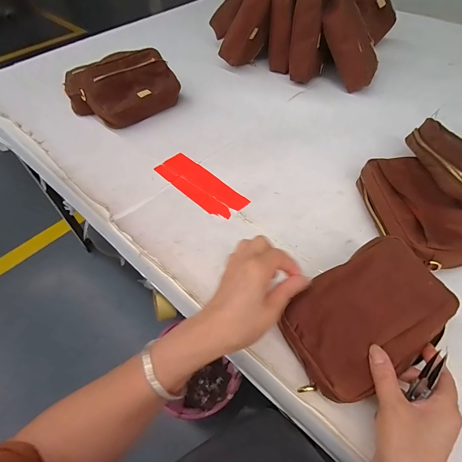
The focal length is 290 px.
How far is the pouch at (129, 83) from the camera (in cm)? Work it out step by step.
Endpoints: (72, 109), (172, 71)
True span ~ 23.4 cm
Apparent span = sqrt((172 - 72)**2 + (109 - 71)**2) = 107 px
Depth = focal length * true span / apparent span = 290 * 23.4 / 107 = 63.4 cm
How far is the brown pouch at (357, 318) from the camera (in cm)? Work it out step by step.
Endpoints: (307, 376), (424, 264)
True span ~ 18.1 cm
Apparent span = sqrt((424 - 307)**2 + (376 - 264)**2) = 162 px
Depth = focal length * true span / apparent span = 290 * 18.1 / 162 = 32.4 cm
